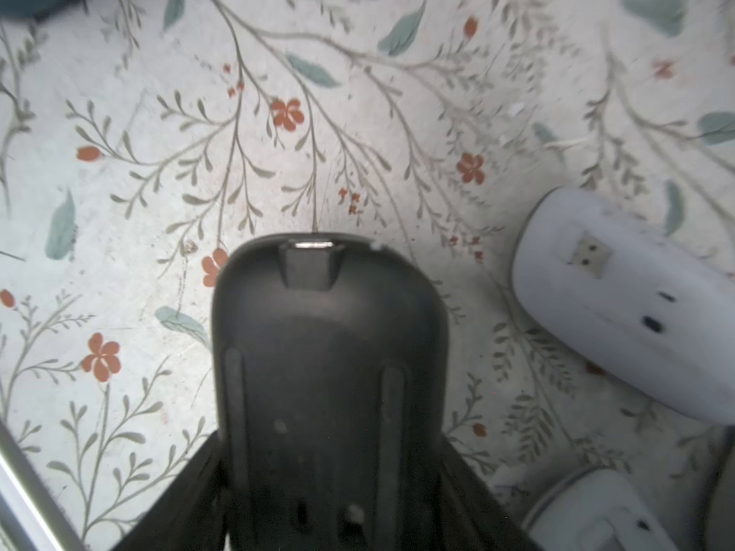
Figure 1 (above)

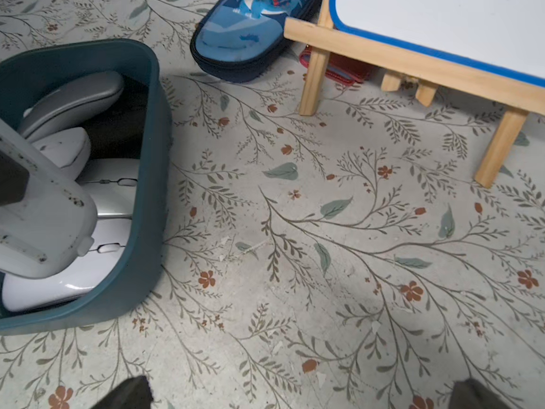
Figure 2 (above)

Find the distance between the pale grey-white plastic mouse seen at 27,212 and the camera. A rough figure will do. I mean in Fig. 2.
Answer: 17 cm
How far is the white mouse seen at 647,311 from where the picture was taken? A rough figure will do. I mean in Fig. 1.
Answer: 13 cm
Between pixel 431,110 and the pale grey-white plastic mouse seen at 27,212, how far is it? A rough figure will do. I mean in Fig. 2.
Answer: 33 cm
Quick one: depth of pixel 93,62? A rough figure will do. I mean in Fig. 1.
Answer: 13 cm
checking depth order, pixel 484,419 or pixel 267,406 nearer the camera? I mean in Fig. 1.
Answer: pixel 267,406
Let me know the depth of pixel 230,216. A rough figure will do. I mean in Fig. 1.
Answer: 13 cm
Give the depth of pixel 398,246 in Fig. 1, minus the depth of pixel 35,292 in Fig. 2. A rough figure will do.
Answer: -10 cm
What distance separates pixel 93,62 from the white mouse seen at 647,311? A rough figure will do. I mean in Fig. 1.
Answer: 25 cm
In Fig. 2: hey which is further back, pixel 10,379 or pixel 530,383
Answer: pixel 10,379
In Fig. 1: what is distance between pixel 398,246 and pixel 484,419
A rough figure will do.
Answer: 8 cm
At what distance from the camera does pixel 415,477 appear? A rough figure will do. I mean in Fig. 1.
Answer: 7 cm
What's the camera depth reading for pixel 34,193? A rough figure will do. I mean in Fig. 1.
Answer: 12 cm
